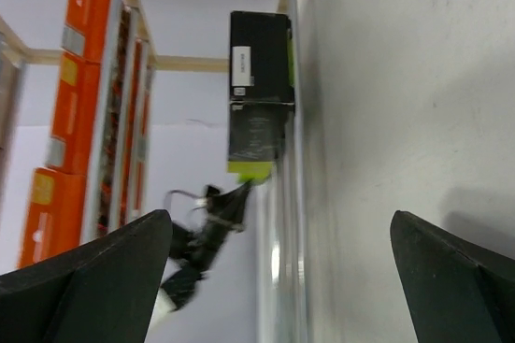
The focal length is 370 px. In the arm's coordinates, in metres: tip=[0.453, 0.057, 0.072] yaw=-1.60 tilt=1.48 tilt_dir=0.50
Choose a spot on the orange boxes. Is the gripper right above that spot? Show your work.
Orange boxes: at (73, 102)
Going straight down, the gripper lands at: (423, 213)
Offset right in the picture: about -0.161 m
Offset up in the picture: about 0.093 m
Picture right, in the arm's axes = (cos(yaw), sin(yaw)) = (cos(-1.60), sin(-1.60)) = (-0.029, -1.000)
Picture up, in the arm's axes = (-sin(yaw), cos(yaw)) = (1.000, -0.029)
Move = offset right * picture right + offset up * picture up = -0.161 * (-0.029, -1.000) + 0.093 * (1.000, -0.029) = (0.098, 0.158) m
New position = tip + move = (0.453, 0.057) + (0.098, 0.158) = (0.551, 0.215) m
Distance to move = sqrt(0.098^2 + 0.158^2) = 0.186 m
Lined up (within 0.02 m)? 0.186 >= 0.02, so no
